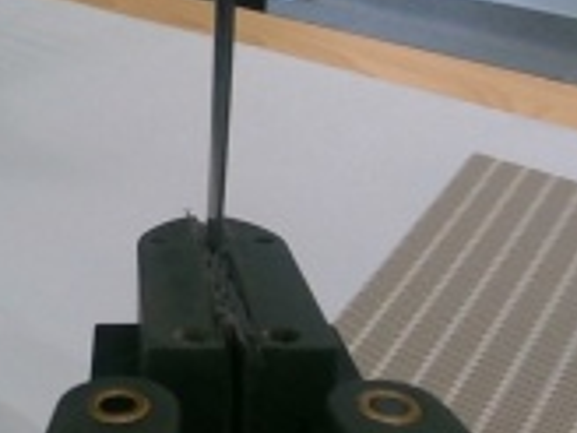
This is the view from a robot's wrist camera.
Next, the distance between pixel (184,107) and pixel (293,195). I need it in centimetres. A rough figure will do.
approximately 10 cm
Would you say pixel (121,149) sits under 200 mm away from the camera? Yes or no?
no
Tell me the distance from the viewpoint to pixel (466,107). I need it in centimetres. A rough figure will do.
approximately 43 cm
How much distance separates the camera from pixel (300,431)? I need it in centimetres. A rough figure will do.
approximately 8 cm
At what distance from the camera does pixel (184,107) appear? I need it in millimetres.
approximately 432 mm
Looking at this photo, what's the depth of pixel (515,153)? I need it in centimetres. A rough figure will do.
approximately 39 cm
